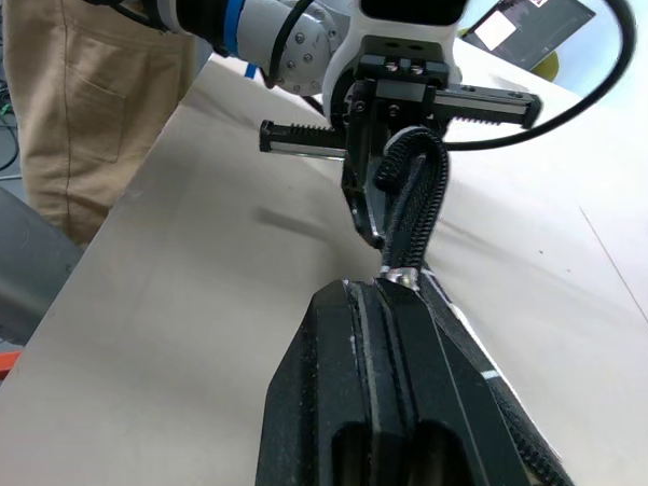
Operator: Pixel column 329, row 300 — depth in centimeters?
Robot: about 7.6 cm
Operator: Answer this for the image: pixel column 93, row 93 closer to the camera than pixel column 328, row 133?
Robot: no
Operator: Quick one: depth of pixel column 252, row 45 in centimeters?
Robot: about 27.2 cm
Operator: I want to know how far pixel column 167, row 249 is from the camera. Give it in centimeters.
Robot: about 21.2 cm
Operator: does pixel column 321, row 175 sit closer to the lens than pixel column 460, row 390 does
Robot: no
